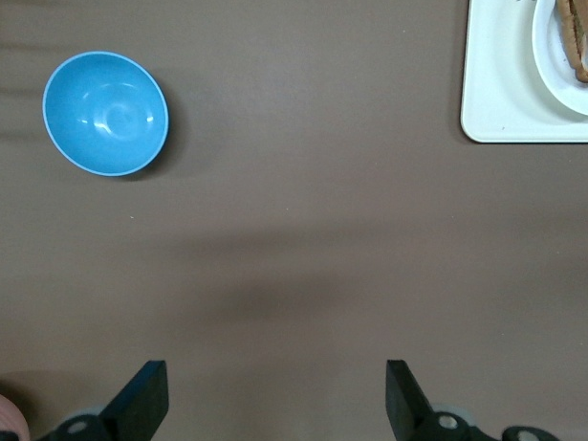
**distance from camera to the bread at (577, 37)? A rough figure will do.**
Approx. 462 millimetres.

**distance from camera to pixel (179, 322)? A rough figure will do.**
Approx. 523 millimetres.

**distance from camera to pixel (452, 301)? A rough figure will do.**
Approx. 544 millimetres.

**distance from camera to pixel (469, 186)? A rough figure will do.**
Approx. 512 millimetres.

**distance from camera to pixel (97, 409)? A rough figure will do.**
Approx. 541 millimetres.

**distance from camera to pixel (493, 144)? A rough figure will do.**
Approx. 503 millimetres.

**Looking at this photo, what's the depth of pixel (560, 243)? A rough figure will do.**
Approx. 536 millimetres.

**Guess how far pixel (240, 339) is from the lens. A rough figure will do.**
Approx. 534 millimetres.

